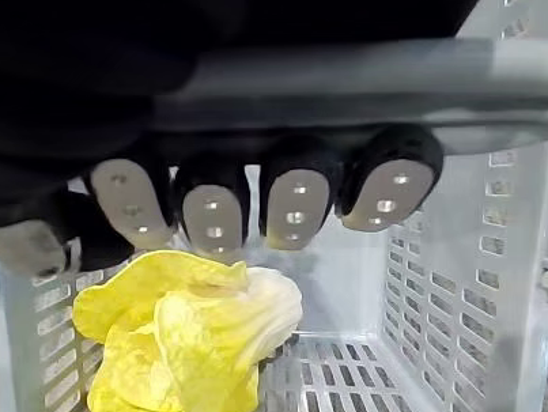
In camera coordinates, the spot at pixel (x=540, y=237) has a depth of 184 mm.
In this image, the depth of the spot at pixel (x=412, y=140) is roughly 79 mm.
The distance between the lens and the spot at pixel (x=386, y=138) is 81 mm.
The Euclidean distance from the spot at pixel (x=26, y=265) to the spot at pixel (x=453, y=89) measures 91 mm.
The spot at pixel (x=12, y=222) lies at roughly 76 mm from the camera.
